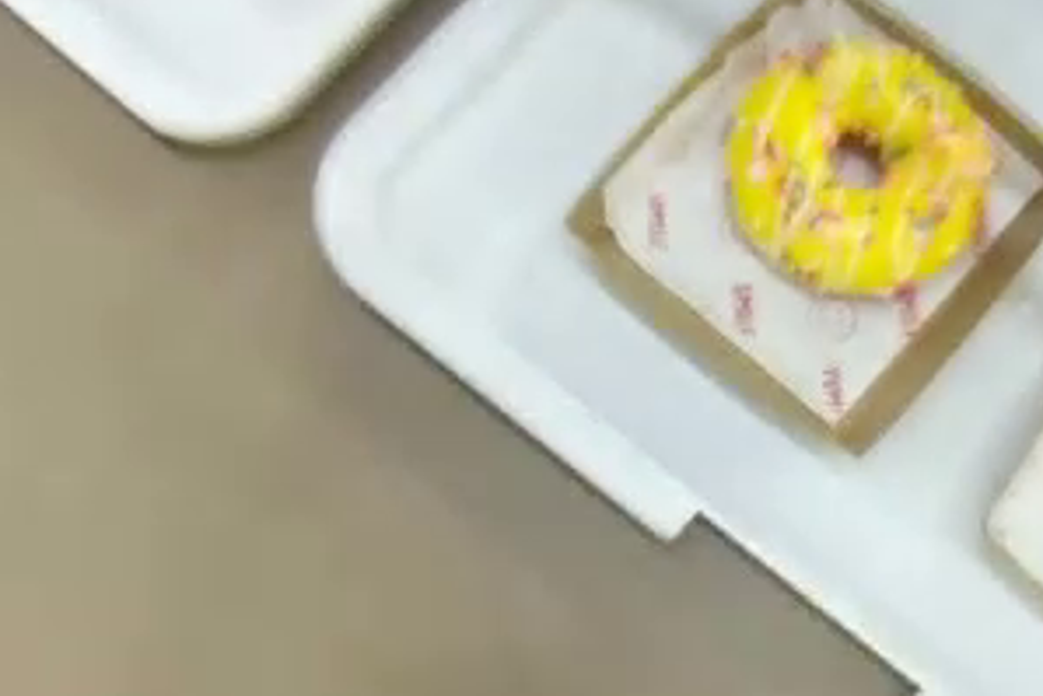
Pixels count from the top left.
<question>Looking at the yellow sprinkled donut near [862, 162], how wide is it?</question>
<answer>4 inches</answer>
